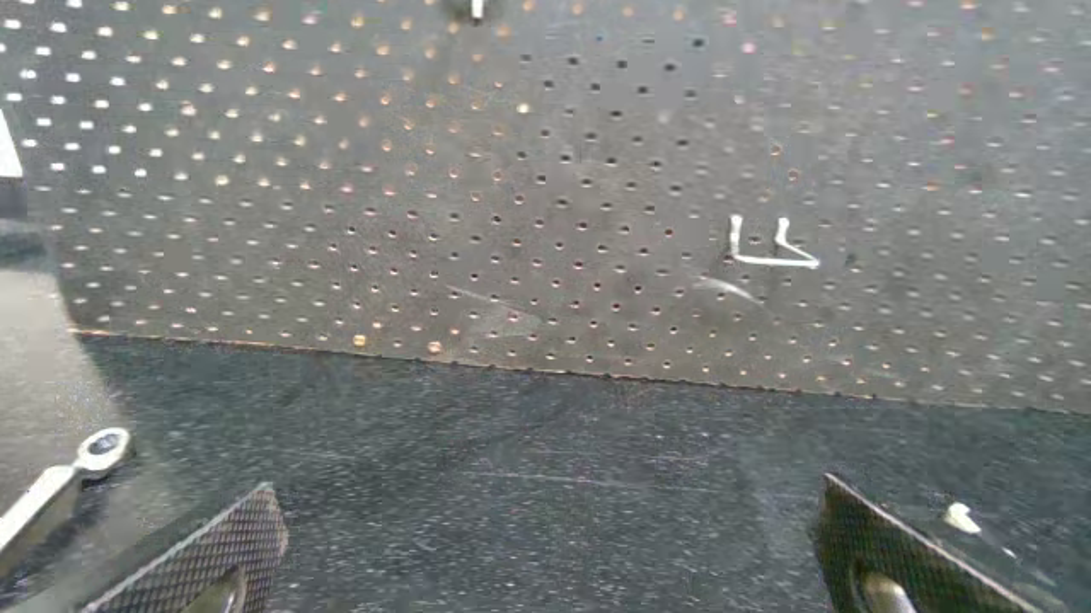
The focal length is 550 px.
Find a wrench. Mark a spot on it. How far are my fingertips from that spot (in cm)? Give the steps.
Where the fingertips would meet: pixel (535, 512), depth: about 9.6 cm
Wrench: pixel (43, 508), depth: about 25.6 cm
Forward = object depth - fingertip depth = 25.6 - 9.6 = 16.0 cm
Right of the fingertips: about -23.0 cm
Down from the fingertips: about 5.8 cm
Straight-line distance = sqrt(forward^2 + right^2 + down^2) = sqrt(16.0^2 + (-23.0)^2 + 5.8^2) = 28.6 cm
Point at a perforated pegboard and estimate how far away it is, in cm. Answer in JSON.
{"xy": [369, 177], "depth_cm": 32.8}
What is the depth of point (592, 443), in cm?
32.1
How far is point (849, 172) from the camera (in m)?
0.31
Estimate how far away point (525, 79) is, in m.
0.30
